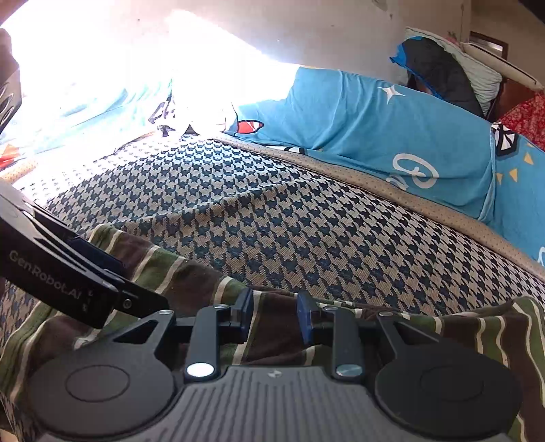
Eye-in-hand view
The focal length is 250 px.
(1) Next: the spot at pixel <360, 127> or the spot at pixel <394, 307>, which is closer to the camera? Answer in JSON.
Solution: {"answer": "spot at pixel <394, 307>"}
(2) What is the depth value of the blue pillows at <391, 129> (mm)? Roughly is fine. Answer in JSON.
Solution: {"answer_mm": 345}
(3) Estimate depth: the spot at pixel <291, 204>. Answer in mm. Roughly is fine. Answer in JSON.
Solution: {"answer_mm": 312}
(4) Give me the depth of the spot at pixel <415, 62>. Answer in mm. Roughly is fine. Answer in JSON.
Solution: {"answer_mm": 796}
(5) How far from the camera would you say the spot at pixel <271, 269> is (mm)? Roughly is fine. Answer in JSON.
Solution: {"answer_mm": 229}
